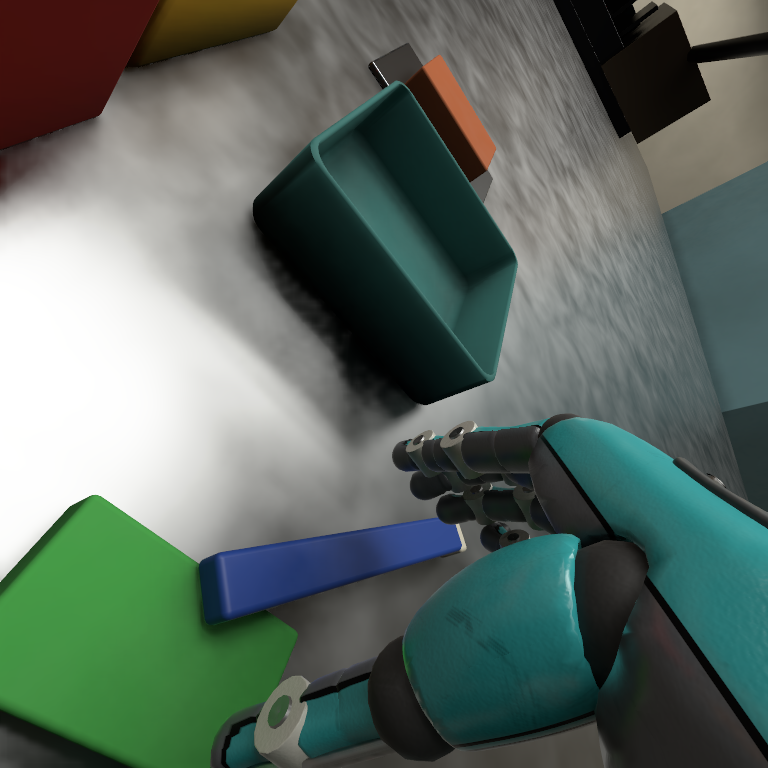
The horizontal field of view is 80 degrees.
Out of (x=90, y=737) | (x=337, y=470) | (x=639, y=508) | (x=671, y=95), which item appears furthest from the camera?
(x=671, y=95)

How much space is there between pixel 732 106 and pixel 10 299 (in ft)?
14.275

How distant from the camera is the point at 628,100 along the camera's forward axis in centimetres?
185.0

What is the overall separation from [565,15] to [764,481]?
1.864m

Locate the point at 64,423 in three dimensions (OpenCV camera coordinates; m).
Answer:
(-0.085, 0.011, 0.122)

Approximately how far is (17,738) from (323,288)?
0.168 metres

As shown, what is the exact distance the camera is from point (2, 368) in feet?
0.381

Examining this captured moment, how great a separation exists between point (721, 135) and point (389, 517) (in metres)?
4.308

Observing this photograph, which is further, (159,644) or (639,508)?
(159,644)

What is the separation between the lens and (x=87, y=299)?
137 millimetres

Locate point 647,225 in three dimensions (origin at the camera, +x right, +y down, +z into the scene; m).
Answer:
(0.935, -0.562, 1.625)

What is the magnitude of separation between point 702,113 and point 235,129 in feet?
13.757

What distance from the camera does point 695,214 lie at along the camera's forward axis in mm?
2291

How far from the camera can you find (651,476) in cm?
6.0

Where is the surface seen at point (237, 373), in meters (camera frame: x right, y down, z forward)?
(-0.054, -0.004, 0.167)

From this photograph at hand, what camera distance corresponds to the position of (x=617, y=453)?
6.7 cm

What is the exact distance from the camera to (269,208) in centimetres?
18.8

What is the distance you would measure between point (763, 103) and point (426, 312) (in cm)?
427.8

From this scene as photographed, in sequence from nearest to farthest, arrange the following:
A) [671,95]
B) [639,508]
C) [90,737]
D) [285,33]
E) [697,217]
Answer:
[639,508], [90,737], [285,33], [671,95], [697,217]

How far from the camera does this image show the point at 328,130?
7.13 inches

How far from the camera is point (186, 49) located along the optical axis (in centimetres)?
19.1

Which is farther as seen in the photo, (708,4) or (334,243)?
(708,4)

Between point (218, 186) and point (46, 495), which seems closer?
point (46, 495)
